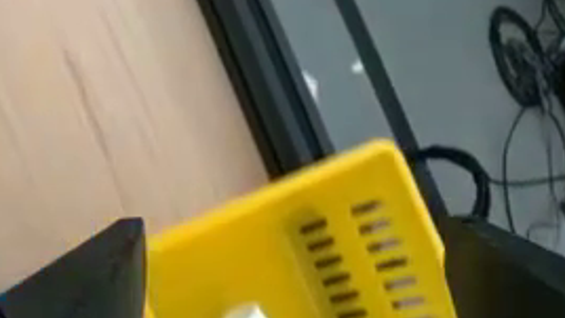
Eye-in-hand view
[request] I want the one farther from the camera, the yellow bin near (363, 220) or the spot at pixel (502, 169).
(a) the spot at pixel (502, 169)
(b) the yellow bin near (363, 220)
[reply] a
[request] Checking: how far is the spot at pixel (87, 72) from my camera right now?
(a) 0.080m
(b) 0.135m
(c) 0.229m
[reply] c
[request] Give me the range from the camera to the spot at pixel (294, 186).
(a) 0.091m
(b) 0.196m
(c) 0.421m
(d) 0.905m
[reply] b
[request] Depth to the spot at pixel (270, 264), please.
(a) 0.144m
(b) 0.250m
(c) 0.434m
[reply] b
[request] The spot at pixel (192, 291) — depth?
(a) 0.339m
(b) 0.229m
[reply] b
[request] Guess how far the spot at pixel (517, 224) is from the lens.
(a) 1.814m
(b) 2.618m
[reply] a
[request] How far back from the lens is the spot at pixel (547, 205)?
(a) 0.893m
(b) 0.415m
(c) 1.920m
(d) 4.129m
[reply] c
